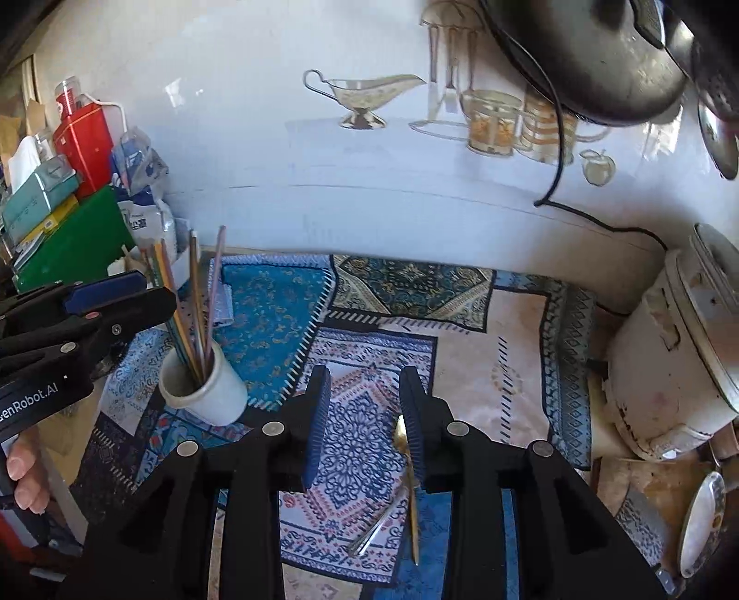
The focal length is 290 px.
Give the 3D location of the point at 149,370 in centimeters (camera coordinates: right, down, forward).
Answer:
(-35.5, 11.0, 37.1)

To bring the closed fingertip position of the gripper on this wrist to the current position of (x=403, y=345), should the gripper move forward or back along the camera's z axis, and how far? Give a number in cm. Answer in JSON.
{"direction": "forward", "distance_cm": 25.5}

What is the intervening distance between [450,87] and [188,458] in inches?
13.17

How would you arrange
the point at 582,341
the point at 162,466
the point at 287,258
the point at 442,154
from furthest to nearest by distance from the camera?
the point at 287,258
the point at 582,341
the point at 442,154
the point at 162,466

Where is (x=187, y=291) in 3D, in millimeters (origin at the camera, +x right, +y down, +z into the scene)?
(-317, -25, 451)

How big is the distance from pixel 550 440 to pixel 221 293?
532mm

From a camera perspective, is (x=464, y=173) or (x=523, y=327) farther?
(x=523, y=327)

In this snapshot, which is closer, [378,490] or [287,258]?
[378,490]

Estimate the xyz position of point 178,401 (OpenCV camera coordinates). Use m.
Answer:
(-0.193, 0.102, 0.244)

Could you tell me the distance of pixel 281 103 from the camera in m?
0.269

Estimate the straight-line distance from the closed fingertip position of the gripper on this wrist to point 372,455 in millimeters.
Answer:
210

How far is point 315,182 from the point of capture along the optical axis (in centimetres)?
34.8

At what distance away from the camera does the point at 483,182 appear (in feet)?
0.938

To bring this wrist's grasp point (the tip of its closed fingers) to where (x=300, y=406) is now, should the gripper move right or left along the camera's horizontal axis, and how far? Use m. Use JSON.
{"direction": "left", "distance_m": 0.022}

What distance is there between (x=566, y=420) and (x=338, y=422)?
303 millimetres

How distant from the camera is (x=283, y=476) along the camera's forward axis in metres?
0.066

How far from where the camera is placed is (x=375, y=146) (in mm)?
292

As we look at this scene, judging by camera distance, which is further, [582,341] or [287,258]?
[287,258]

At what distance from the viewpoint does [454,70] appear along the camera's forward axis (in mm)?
199

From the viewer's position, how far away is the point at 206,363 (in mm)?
291

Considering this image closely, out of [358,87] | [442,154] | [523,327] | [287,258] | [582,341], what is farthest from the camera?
[287,258]

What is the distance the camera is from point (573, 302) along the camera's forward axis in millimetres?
333

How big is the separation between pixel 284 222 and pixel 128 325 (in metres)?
0.345

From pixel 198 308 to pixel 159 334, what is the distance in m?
0.237

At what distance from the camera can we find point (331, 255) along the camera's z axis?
418 millimetres

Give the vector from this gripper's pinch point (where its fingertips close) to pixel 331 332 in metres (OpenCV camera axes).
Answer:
(-0.044, 0.003, 0.277)

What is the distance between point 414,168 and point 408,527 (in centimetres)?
40.0
